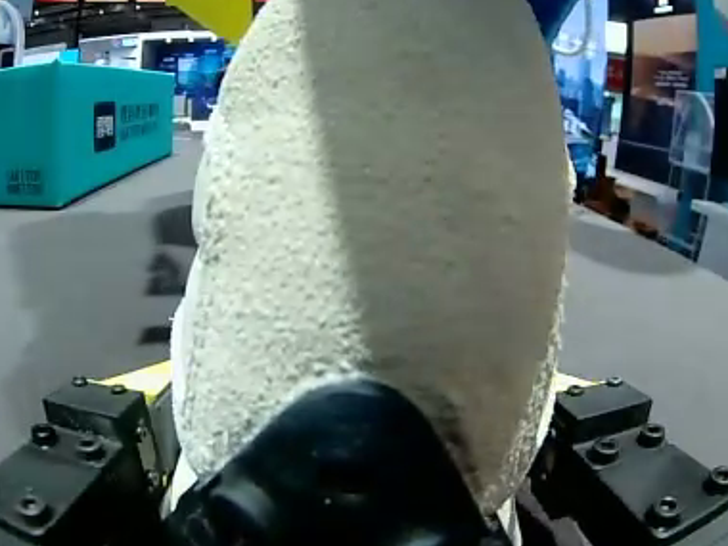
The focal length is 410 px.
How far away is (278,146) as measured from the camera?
65mm

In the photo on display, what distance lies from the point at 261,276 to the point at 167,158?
2.111 ft

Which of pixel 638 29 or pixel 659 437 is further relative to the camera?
pixel 638 29

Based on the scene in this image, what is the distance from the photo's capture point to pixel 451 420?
6.8 centimetres

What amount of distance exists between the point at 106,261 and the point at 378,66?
0.774 feet

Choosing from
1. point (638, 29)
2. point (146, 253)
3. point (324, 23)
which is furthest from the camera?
point (638, 29)

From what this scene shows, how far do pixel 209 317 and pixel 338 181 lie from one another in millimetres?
33

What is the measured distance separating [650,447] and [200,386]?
3.88 inches

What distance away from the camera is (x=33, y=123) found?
0.867ft

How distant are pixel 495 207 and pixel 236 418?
0.058 meters

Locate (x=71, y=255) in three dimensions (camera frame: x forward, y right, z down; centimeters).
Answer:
(22.5, -19.9, -0.5)

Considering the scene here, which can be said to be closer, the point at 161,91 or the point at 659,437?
the point at 659,437

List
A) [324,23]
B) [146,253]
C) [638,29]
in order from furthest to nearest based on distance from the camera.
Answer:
[638,29], [146,253], [324,23]

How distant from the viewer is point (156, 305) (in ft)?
0.618

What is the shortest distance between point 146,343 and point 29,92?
0.300 meters

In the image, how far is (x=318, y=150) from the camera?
0.212ft

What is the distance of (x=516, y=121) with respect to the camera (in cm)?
6.6

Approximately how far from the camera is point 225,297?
0.068 metres

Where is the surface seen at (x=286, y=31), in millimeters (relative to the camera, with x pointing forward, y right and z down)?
(64, -14, -44)

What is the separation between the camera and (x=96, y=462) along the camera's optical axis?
0.064 meters

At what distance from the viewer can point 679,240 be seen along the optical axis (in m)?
1.932

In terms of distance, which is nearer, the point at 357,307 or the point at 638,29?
the point at 357,307

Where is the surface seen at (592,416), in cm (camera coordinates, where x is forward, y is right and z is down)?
(8.1, 5.4, 3.6)
